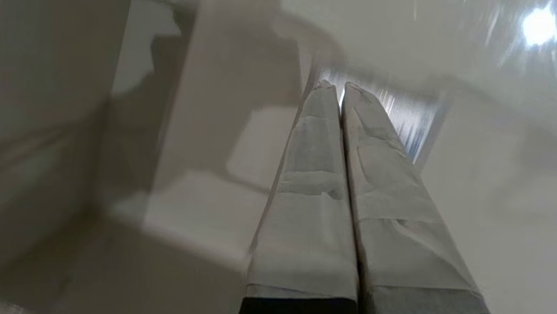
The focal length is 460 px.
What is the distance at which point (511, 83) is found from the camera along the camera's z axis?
9.13 inches

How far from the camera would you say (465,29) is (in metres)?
0.243

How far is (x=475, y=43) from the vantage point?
240mm

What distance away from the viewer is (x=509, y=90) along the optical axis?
0.233m

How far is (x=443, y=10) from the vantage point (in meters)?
0.243

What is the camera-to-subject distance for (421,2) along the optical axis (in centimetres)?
24.5

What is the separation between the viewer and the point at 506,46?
0.738 feet
